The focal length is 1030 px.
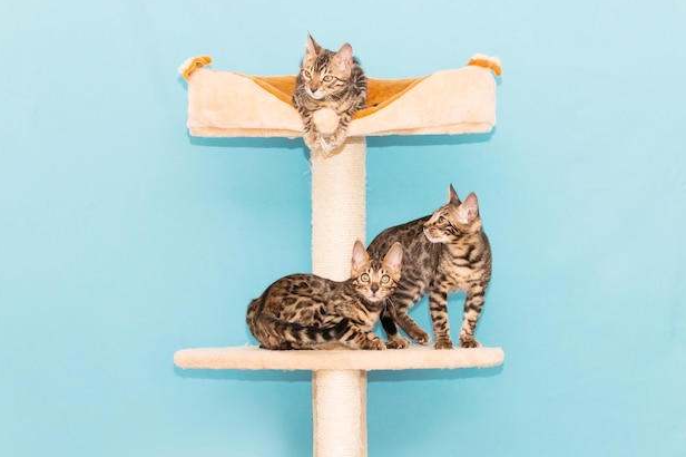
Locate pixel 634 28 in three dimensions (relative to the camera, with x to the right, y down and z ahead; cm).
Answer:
(81, -56, 287)

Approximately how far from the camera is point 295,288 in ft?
7.85

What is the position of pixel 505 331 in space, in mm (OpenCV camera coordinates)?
(454, 289, 2879)

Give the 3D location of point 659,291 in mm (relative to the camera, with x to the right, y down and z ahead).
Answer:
(884, 176, 2867)

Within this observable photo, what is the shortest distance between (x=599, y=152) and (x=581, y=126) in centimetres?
9

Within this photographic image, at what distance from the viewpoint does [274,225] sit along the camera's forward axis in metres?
2.90

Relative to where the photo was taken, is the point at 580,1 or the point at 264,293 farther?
the point at 580,1

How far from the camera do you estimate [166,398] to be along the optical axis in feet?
9.41

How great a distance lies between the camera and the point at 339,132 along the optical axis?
238 centimetres

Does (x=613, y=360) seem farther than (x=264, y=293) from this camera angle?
Yes

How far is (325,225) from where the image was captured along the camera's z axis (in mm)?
2547

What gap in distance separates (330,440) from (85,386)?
0.79 m

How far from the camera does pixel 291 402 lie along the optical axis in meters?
2.91

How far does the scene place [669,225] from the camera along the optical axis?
9.38 feet

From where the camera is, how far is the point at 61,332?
2.84m

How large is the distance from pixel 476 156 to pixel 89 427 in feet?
4.32

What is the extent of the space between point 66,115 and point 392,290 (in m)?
1.09

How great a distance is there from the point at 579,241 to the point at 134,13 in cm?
139

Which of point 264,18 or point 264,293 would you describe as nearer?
point 264,293

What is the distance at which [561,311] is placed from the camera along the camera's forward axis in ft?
9.44

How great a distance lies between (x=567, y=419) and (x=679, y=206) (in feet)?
2.20
